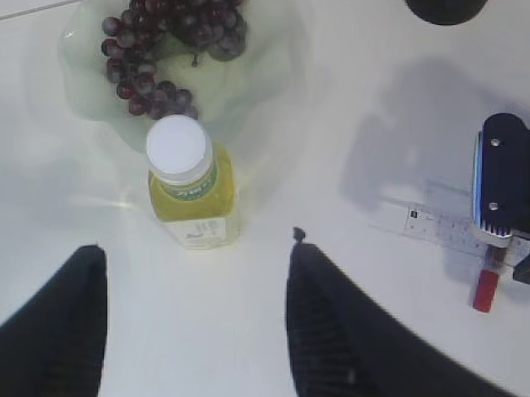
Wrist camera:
<question>How far must you still advance to be level with the bottle? A rough figure will do.</question>
<answer>Roughly 0.20 metres</answer>
